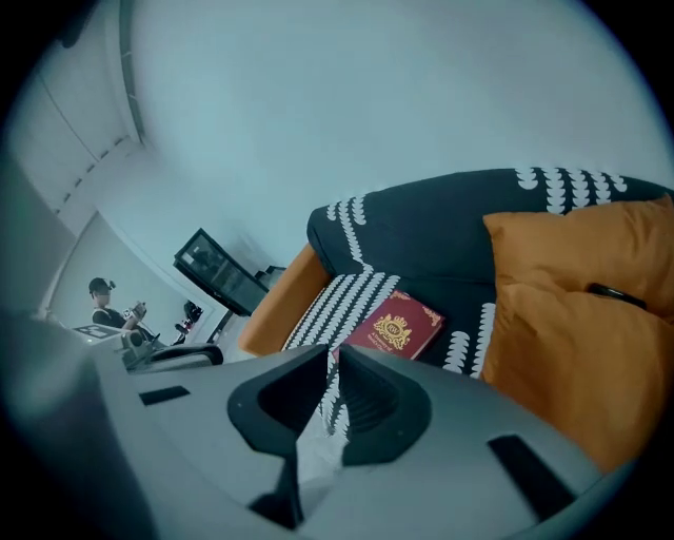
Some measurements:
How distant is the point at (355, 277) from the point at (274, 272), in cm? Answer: 182.2 centimetres.
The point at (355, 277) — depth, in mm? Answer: 701 millimetres.
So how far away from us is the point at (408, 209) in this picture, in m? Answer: 0.409 metres.
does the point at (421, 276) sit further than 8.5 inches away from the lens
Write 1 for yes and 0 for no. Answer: 1
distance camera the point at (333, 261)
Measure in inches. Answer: 29.4 inches.
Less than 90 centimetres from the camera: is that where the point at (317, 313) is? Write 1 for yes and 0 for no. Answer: 1
